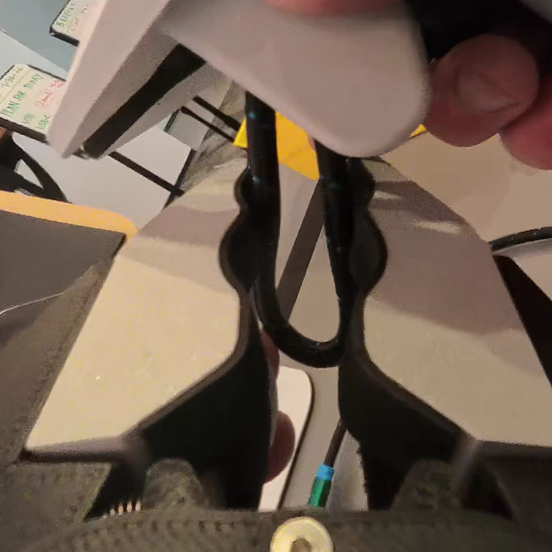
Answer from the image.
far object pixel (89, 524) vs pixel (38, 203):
pixel (38, 203)
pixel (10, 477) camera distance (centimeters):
6.5
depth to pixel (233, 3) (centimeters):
8.2
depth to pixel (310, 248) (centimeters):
50.6
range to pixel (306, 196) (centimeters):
56.9
